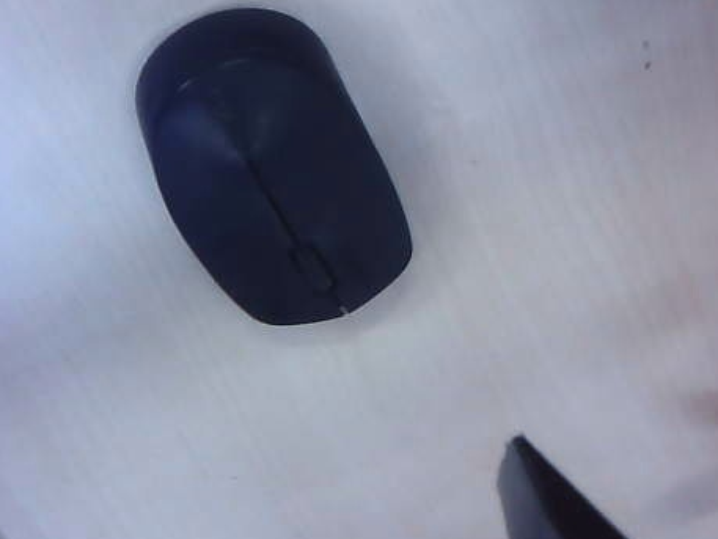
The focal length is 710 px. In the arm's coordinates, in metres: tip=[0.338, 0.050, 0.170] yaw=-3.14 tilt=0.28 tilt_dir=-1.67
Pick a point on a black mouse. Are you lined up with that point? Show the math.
Black mouse: pixel (278, 192)
Spot straight below the gripper: (260, 203)
Gap right in the image ≈ 0.005 m
Gap up in the image ≈ 0.003 m
Image right, in the arm's axes = (cos(yaw), sin(yaw)) = (cos(-3.14), sin(-3.14)) = (-1.000, -0.002)
Image up, in the arm's axes = (-sin(yaw), cos(yaw)) = (0.002, -1.000)
Move = gap right * image right + gap up * image up = 0.005 * (-1.000, -0.002) + 0.003 * (0.002, -1.000) = (-0.005, -0.003) m
Goal = tip + move = (0.338, 0.050) + (-0.005, -0.003) = (0.333, 0.047) m
Length of the move = sqrt((-0.005)^2 + (-0.003)^2) = 0.006 m
Lined up (within 0.02 m)? 0.006 < 0.02, so yes
